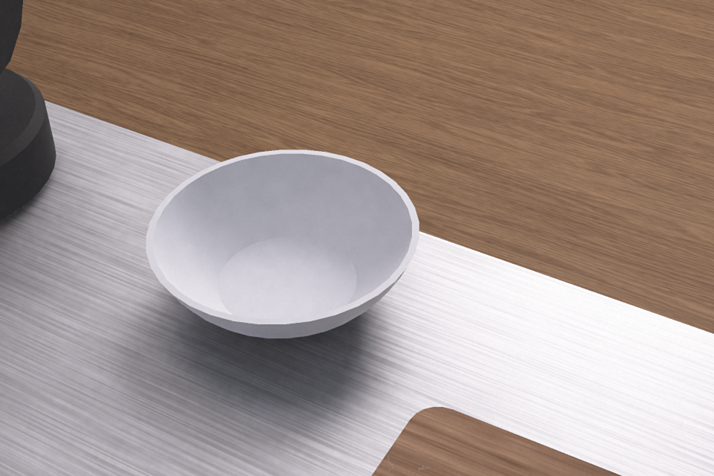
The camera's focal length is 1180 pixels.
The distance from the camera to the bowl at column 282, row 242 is 53.1 cm.
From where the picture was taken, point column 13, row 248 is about 53.9 cm away.
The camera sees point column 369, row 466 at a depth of 43.7 cm.
